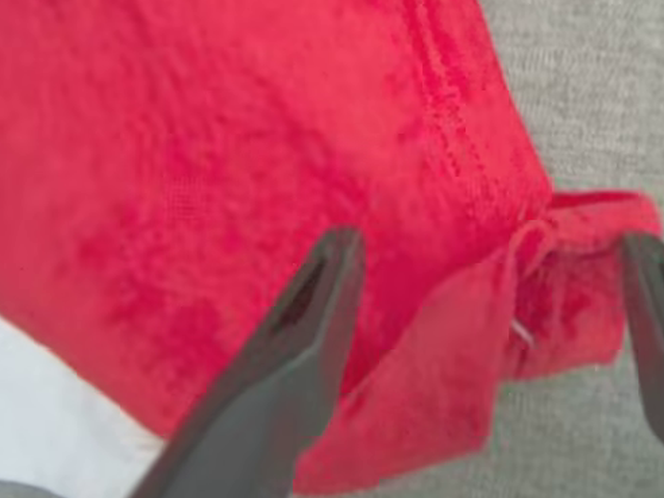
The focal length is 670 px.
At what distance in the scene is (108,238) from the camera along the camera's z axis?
15.7 cm

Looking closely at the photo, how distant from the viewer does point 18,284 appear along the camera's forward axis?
16.2 centimetres

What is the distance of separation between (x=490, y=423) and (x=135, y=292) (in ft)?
0.266

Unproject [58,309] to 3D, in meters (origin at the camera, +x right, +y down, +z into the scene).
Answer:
(-0.059, 0.013, 0.160)

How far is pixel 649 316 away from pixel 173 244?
10.3 centimetres

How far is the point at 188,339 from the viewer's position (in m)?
0.152

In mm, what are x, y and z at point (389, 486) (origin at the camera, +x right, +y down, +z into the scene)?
(13, 51, 148)

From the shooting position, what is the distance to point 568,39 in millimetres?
129

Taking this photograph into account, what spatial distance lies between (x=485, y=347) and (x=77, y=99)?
105 millimetres

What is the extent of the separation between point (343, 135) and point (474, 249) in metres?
0.036

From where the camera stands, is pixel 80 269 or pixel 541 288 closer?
pixel 541 288

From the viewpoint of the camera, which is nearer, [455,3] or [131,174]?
[455,3]

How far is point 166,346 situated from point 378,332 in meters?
0.047

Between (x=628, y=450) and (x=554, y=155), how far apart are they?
0.062m

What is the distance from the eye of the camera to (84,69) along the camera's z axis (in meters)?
0.157

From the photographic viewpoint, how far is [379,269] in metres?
0.138

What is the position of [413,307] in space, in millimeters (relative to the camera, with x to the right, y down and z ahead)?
(17, 12, 136)

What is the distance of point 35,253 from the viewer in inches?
6.32

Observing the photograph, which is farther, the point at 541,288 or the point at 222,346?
the point at 222,346

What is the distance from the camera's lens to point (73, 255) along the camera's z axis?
0.520 ft

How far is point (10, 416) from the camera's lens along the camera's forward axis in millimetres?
169
